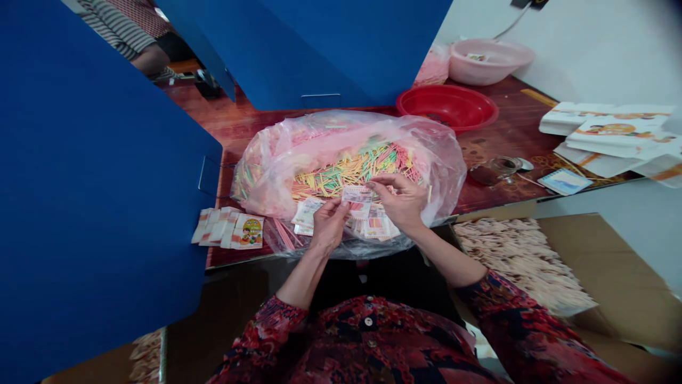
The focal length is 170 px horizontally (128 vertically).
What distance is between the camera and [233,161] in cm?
55.9

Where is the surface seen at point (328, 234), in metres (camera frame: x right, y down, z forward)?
(-0.013, 0.101, 0.298)

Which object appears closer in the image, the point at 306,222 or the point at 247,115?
the point at 306,222

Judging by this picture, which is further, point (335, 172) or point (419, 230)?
point (335, 172)

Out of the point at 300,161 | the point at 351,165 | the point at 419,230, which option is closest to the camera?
the point at 419,230

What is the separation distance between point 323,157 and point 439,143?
12.71 inches

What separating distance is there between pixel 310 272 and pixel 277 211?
0.658 feet

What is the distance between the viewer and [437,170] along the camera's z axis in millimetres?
479

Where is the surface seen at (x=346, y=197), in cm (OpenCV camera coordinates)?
(2.1, 1.5, 32.3)

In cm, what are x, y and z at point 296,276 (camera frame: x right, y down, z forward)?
(-6.7, 19.2, 28.4)

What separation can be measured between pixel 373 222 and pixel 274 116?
0.68 meters

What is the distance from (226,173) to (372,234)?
0.50 m

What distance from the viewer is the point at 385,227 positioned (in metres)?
0.39

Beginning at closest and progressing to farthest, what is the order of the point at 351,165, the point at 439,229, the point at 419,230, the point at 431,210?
1. the point at 419,230
2. the point at 431,210
3. the point at 351,165
4. the point at 439,229

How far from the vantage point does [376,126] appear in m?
0.42

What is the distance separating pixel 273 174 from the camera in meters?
0.37

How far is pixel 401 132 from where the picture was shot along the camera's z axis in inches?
18.53

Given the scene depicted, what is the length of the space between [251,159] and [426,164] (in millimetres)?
494

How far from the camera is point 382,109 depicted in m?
0.70

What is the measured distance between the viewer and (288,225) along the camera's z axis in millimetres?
431

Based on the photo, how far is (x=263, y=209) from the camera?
16.09 inches

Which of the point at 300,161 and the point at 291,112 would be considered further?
the point at 291,112

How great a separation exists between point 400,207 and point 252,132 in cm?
65.7
